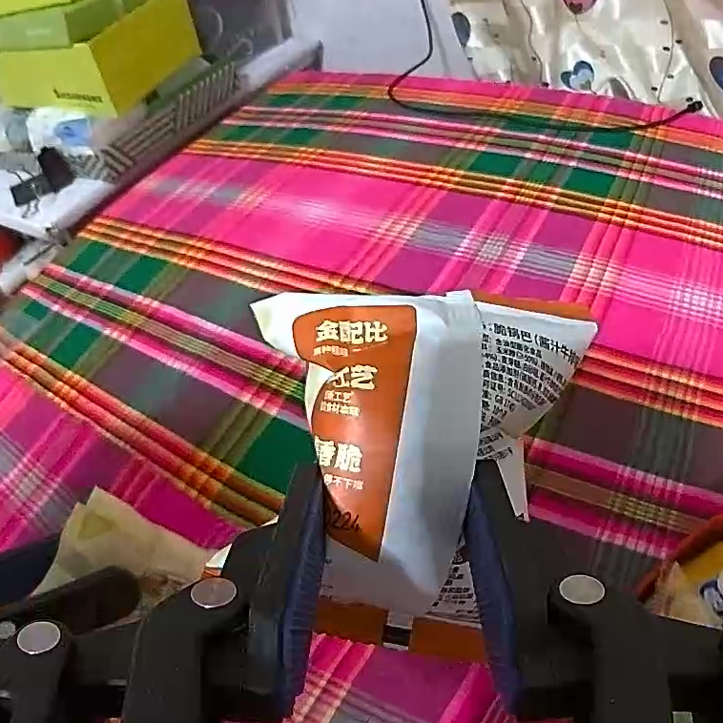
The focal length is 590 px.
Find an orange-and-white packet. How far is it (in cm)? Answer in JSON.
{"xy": [417, 390], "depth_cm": 11.6}
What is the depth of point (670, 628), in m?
0.072
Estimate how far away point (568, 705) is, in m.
0.065
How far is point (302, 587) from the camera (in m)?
0.085
